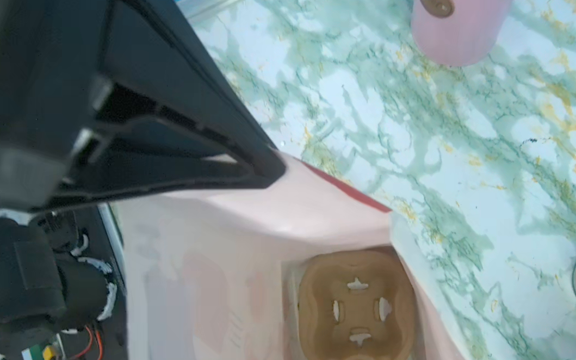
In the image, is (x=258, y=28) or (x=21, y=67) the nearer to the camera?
(x=21, y=67)

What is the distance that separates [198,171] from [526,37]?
0.431 meters

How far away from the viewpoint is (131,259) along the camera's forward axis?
5.90 inches

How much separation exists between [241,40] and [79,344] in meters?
0.359

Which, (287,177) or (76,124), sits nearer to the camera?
(76,124)

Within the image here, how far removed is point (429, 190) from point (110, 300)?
1.147ft

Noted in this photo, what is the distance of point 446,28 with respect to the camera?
35.7cm

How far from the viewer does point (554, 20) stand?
1.284ft

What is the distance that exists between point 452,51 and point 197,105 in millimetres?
360

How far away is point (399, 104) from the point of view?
41.2cm

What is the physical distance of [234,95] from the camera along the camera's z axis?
131 millimetres

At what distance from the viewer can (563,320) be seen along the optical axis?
0.312 m

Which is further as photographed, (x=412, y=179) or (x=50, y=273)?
(x=412, y=179)

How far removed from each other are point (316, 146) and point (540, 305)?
28.8cm

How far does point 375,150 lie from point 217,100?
30.7cm

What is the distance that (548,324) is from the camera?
315mm

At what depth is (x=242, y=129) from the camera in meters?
0.132

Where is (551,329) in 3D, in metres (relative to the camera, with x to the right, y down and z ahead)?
(0.264, 0.142, 0.313)

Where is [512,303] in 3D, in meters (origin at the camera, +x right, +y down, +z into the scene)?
(0.229, 0.119, 0.328)

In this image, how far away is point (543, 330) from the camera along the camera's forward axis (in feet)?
1.033

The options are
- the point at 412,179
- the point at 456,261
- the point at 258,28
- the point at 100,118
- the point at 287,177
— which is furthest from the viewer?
the point at 258,28

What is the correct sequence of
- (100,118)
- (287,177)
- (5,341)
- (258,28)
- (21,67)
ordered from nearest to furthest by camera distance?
(21,67) → (100,118) → (287,177) → (5,341) → (258,28)

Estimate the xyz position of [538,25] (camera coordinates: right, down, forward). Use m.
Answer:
(0.299, -0.176, 0.395)
